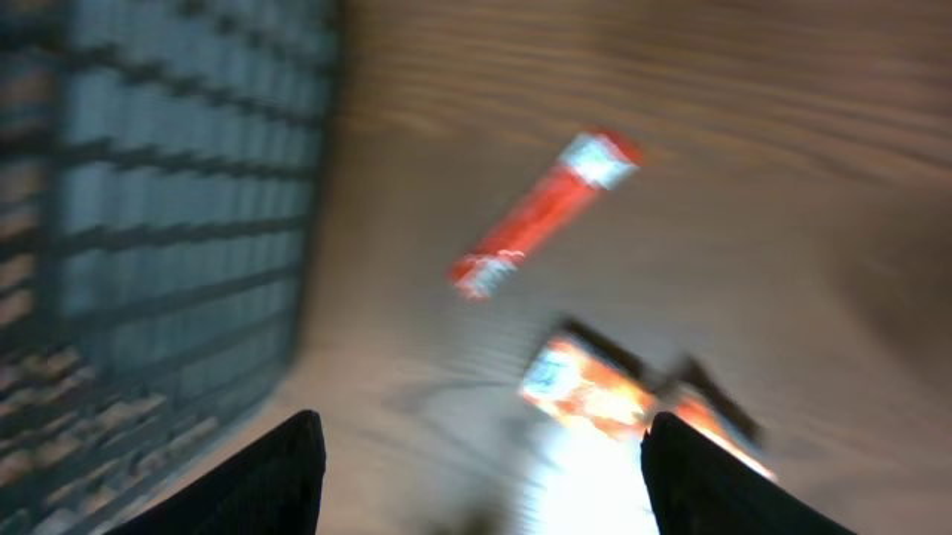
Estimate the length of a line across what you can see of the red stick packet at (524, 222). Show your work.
Real size ≈ 16.2 cm
Opposite edges: (454, 283), (623, 138)
Apparent size = √((623 - 454)² + (283 - 138)²) = 223 px
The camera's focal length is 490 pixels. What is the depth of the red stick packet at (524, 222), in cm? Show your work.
Distance = focal length × real size / apparent size = 490 × 16.2 / 223 = 35.6 cm
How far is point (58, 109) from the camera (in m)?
0.174
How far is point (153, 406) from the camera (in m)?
0.256
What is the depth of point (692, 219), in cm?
33.0
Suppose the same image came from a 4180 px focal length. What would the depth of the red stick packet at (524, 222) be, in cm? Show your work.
Distance = focal length × real size / apparent size = 4180 × 16.2 / 223 = 303.7 cm
